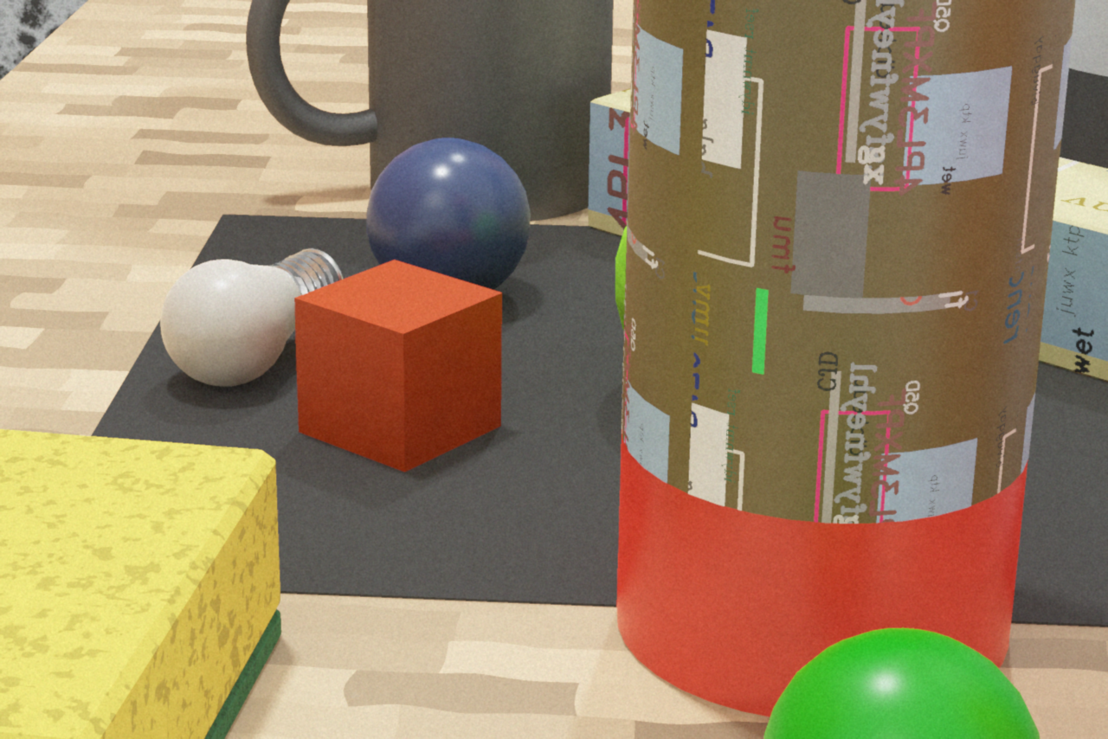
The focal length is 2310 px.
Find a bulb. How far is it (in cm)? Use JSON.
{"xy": [238, 314], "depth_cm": 53.5}
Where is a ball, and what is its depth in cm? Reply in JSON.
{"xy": [450, 212], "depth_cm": 57.9}
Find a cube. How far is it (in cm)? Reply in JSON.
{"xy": [398, 363], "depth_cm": 50.1}
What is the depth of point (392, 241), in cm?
58.6
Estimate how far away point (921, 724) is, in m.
0.342
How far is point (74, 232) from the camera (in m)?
0.655
